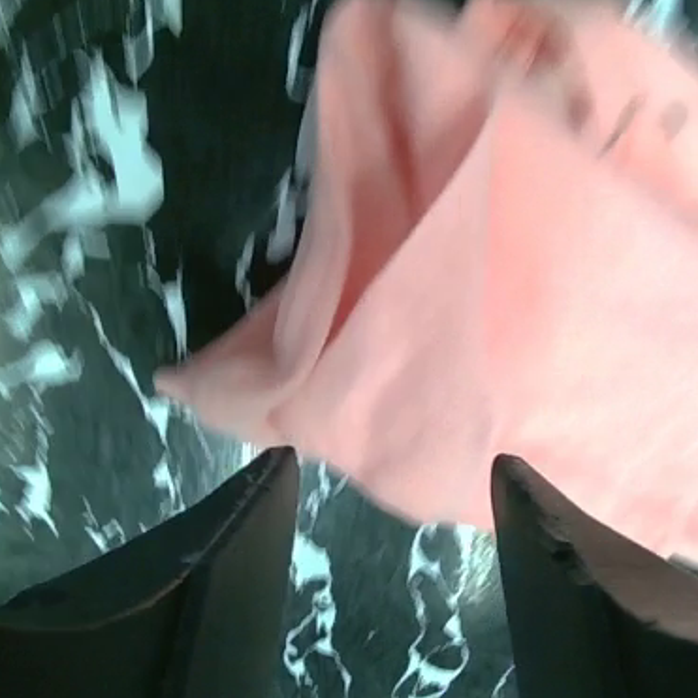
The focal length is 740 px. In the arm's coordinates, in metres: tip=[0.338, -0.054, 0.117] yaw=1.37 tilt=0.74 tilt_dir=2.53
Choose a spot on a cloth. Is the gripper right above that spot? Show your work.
Cloth: pixel (586, 256)
Going straight down, the gripper lands at: (319, 407)
Offset right in the picture ≈ 0.087 m
Offset up in the picture ≈ 0.042 m
Picture right, in the arm's axes = (cos(yaw), sin(yaw)) = (cos(1.37), sin(1.37)) = (0.199, 0.980)
Picture up, in the arm's axes = (-sin(yaw), cos(yaw)) = (-0.980, 0.199)
Move = offset right × picture right + offset up × picture up = 0.087 × (0.199, 0.980) + 0.042 × (-0.980, 0.199) = (-0.024, 0.094) m
Goal = tip + move = (0.338, -0.054) + (-0.024, 0.094) = (0.314, 0.040) m
Distance to move = √((-0.024)² + 0.094²) = 0.097 m
Lined up (within 0.02 m)? 0.097 ≥ 0.02, so no
